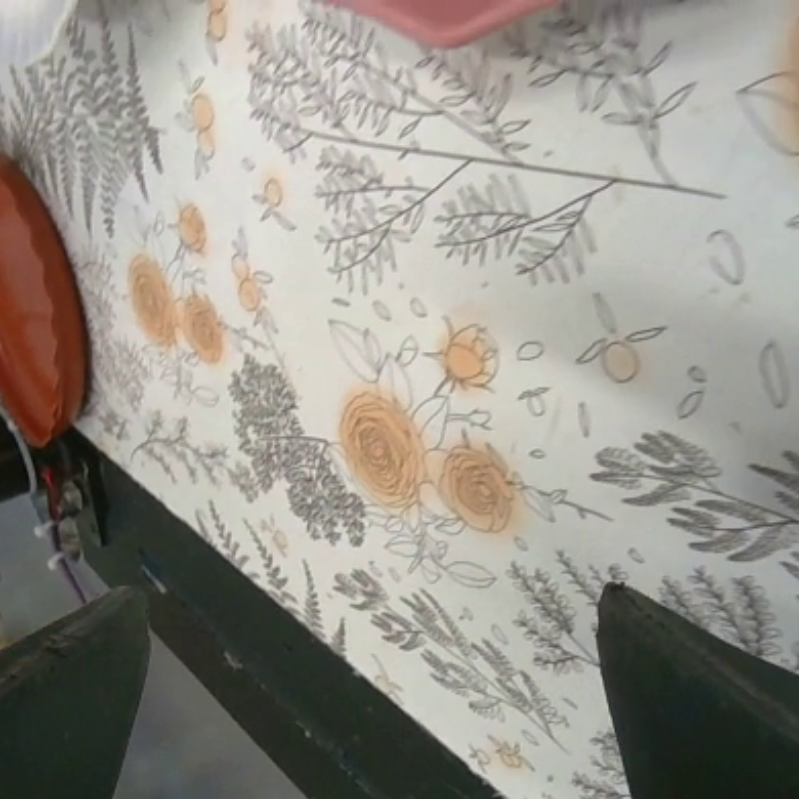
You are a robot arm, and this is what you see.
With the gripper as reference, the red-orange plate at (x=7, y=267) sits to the left.
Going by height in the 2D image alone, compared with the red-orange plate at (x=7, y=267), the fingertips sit lower.
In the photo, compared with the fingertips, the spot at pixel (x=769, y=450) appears higher.
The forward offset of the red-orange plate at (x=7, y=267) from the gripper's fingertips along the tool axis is 32 centimetres.
